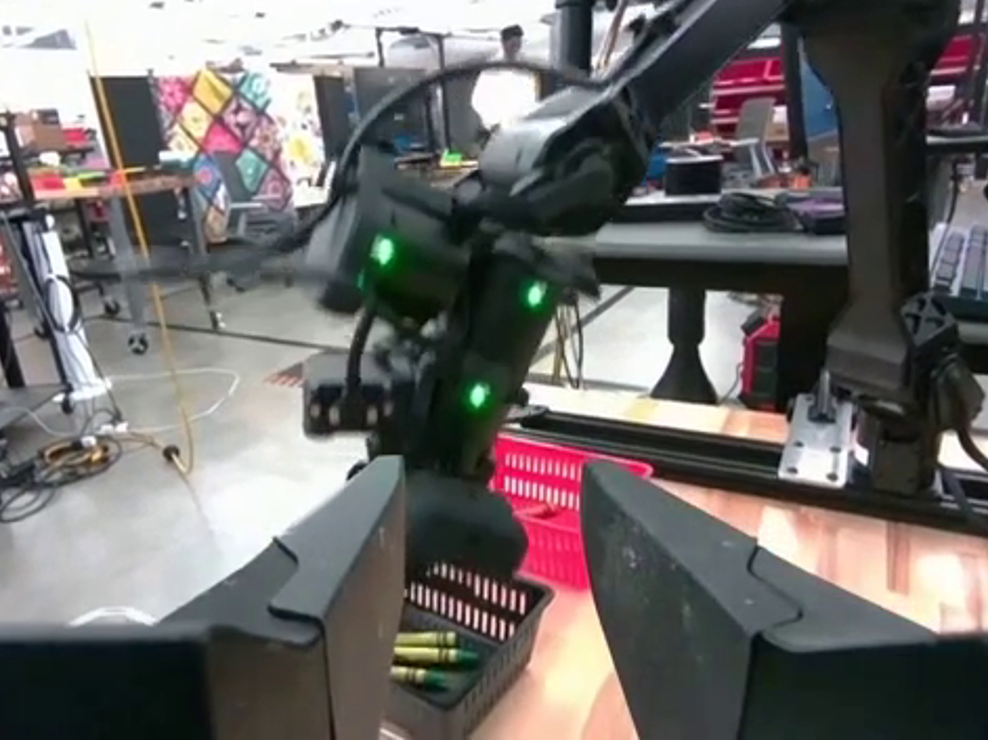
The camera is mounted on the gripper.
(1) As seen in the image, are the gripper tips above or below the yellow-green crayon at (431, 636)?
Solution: above
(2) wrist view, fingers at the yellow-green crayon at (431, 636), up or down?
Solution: down
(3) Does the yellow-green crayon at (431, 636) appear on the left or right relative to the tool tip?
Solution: left
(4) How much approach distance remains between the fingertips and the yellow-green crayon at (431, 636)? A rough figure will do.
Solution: 10 inches
